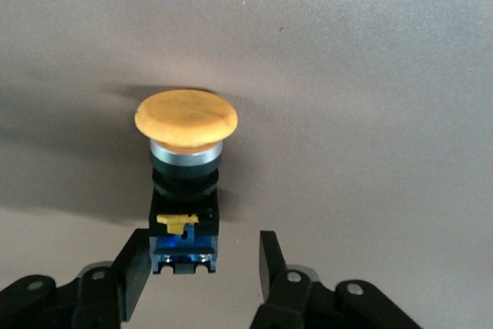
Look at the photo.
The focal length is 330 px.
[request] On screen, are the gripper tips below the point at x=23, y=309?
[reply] No.
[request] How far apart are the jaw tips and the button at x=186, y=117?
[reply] Close to 0.083 meters.
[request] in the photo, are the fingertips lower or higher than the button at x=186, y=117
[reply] In the photo, the fingertips appear lower than the button at x=186, y=117.
